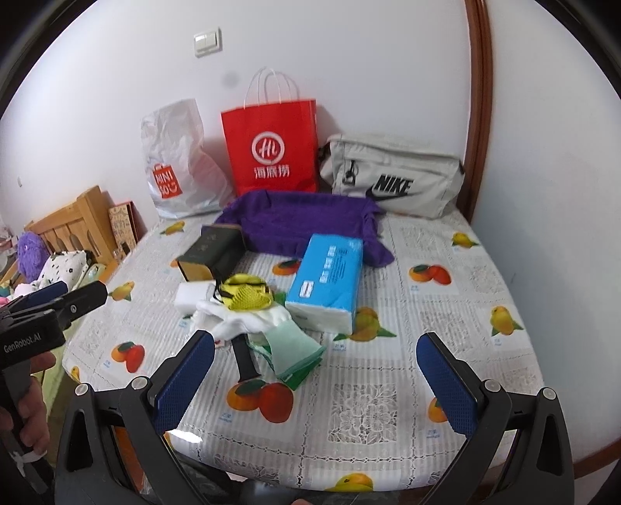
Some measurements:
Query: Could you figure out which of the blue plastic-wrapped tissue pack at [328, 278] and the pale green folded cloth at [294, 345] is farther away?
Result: blue plastic-wrapped tissue pack
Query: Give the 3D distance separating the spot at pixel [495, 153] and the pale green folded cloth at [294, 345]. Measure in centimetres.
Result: 73.1
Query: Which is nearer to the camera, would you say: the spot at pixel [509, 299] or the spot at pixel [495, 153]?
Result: spot at pixel [509, 299]
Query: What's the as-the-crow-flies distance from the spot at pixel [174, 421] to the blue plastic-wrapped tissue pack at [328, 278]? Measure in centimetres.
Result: 27.4
